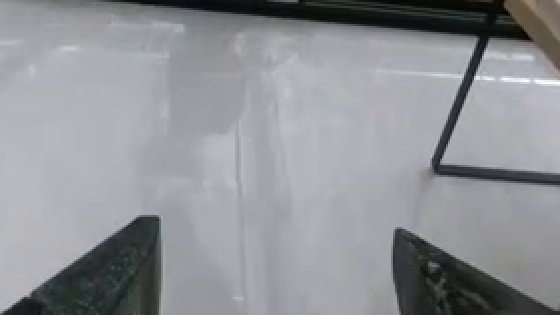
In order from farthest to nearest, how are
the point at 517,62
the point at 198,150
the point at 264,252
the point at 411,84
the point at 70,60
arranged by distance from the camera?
the point at 517,62 → the point at 411,84 → the point at 70,60 → the point at 198,150 → the point at 264,252

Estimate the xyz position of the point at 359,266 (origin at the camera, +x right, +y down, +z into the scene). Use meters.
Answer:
(0.046, 0.064, 0.392)

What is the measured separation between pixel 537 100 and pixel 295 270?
31.4 centimetres

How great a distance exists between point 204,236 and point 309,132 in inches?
5.48

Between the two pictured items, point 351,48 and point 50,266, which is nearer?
point 50,266

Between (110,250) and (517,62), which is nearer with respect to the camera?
(110,250)

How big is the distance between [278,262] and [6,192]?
172mm

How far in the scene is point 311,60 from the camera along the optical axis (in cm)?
57.7

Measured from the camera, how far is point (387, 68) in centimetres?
58.4

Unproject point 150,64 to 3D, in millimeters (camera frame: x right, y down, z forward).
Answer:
(-109, -77, 528)

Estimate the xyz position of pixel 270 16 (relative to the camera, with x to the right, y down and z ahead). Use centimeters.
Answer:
(-1.1, -13.8, 63.1)

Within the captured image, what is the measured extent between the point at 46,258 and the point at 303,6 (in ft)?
1.257

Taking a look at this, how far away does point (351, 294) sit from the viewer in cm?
37.5

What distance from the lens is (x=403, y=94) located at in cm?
55.5

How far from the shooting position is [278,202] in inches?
16.67

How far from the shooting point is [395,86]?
0.565 meters

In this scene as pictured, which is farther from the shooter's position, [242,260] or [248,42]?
[248,42]

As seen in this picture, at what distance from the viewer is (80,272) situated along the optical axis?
0.268 feet

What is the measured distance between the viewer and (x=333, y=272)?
15.19 inches

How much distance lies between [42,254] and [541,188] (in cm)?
34.5

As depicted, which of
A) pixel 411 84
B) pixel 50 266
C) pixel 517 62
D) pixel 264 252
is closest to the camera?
pixel 50 266

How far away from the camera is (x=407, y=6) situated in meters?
0.673

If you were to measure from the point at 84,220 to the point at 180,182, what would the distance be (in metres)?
0.070
